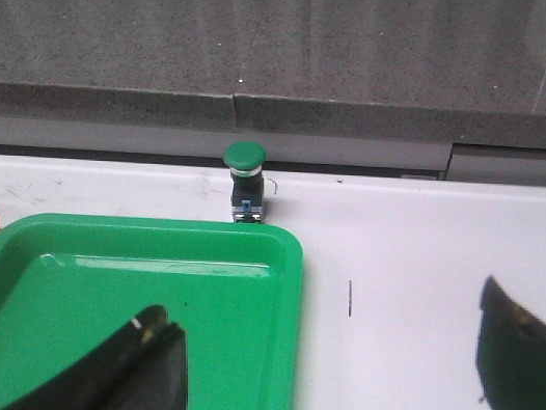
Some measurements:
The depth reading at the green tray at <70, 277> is 439 millimeters.
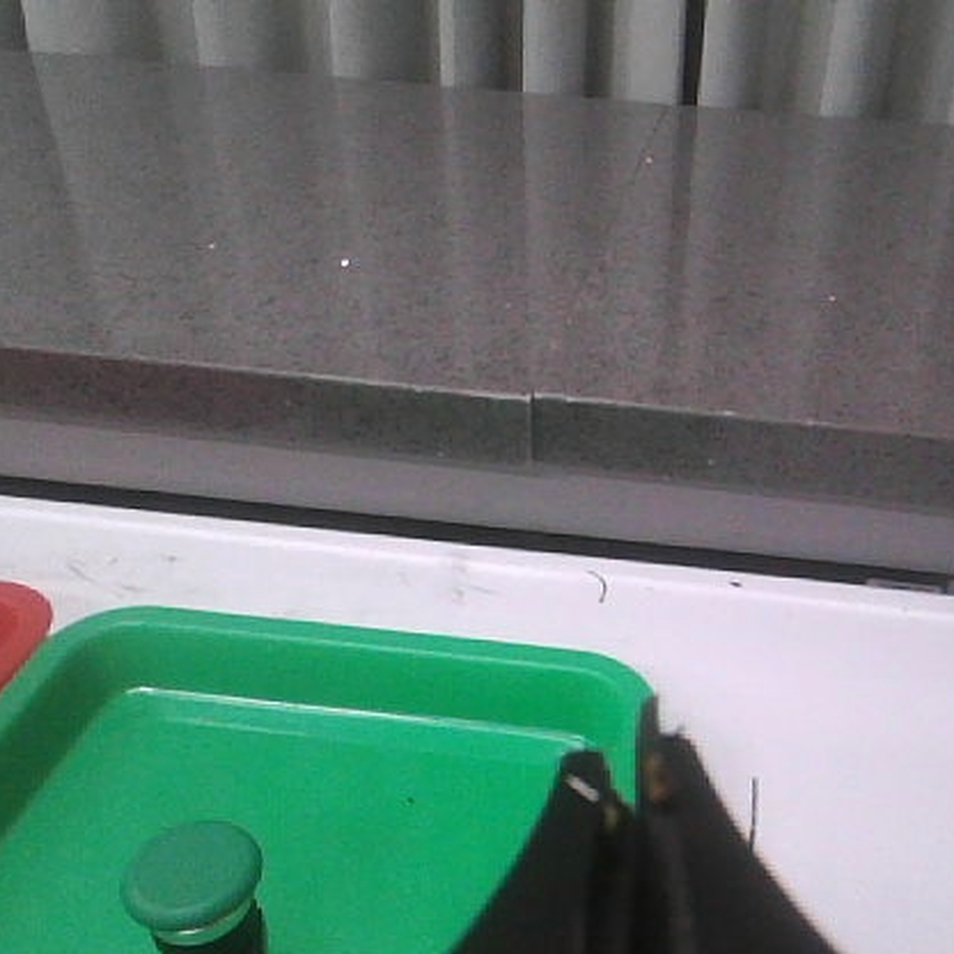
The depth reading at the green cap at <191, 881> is 321 millimeters.
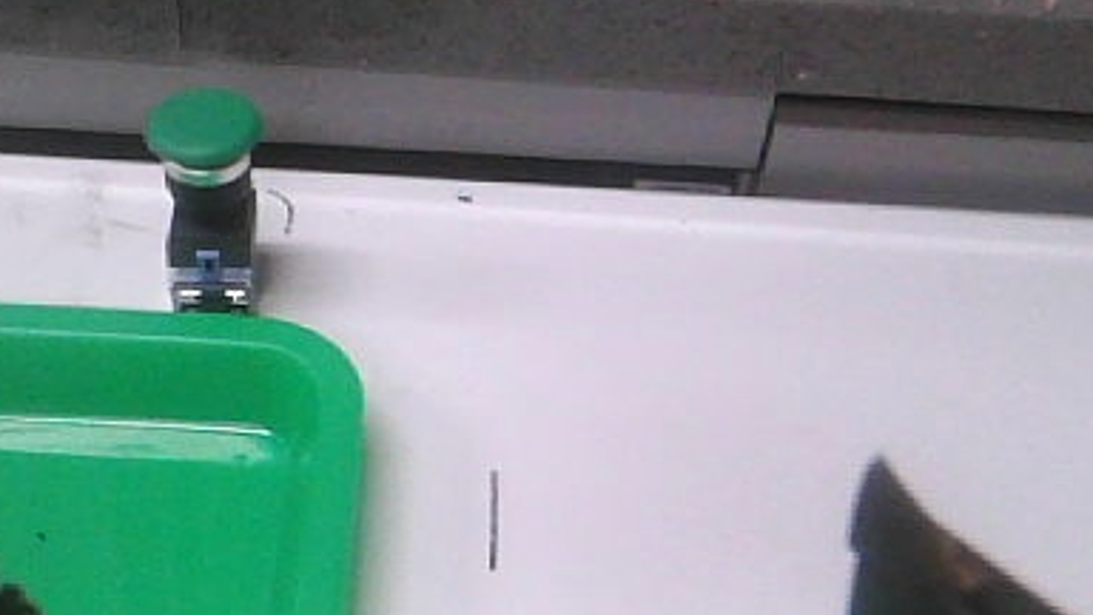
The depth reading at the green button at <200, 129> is 455 millimeters.
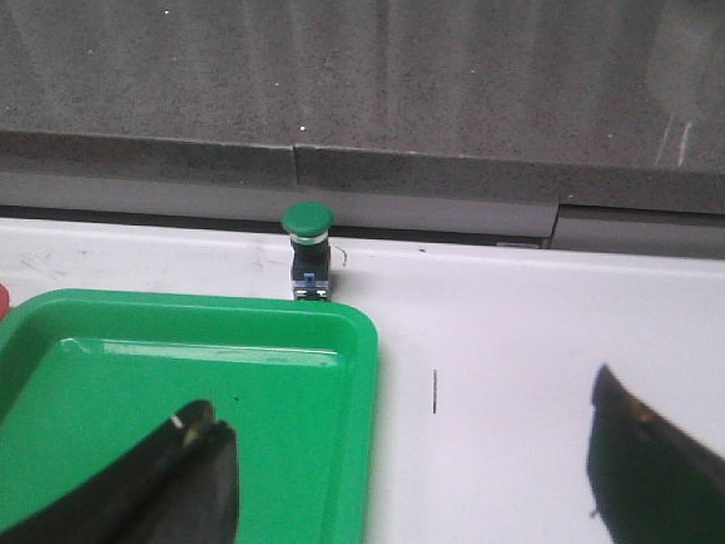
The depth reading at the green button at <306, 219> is 455 millimeters.
